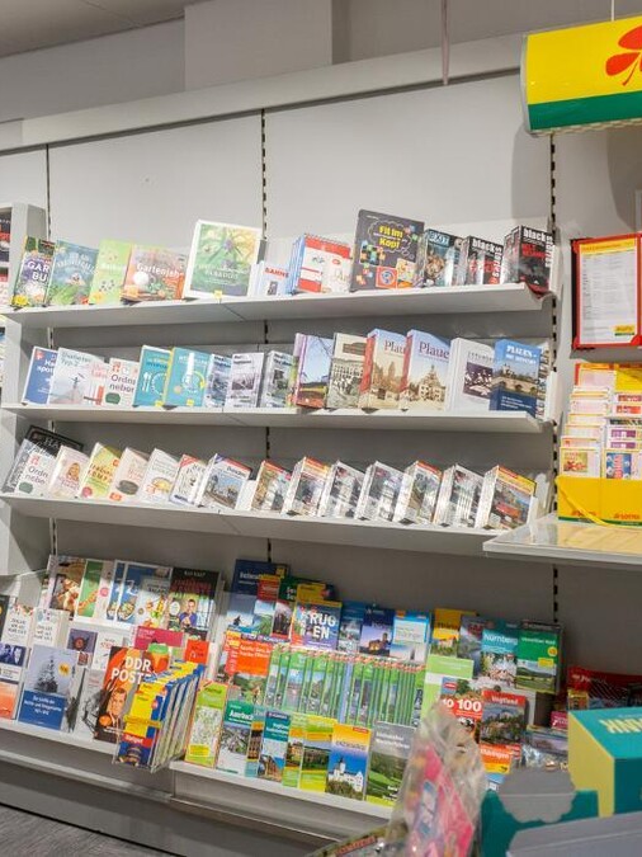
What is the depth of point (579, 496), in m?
3.113
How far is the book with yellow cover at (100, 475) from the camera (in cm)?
417.2
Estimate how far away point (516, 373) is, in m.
3.256
